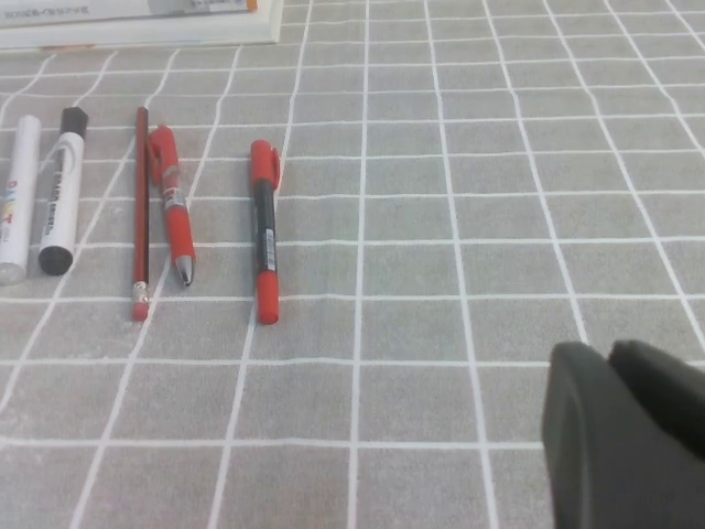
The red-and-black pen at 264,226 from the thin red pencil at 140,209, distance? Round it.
Close to 7 centimeters.

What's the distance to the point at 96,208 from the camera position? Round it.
It's about 37 centimeters away.

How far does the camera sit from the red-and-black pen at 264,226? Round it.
The camera is 34 centimeters from the red-and-black pen at 264,226.

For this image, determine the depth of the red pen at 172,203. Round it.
Approximately 35 centimeters.

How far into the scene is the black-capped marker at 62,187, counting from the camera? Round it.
Approximately 36 centimeters.

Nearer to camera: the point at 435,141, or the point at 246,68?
The point at 435,141, by the look of it.

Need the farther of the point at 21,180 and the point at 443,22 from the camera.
That would be the point at 443,22.

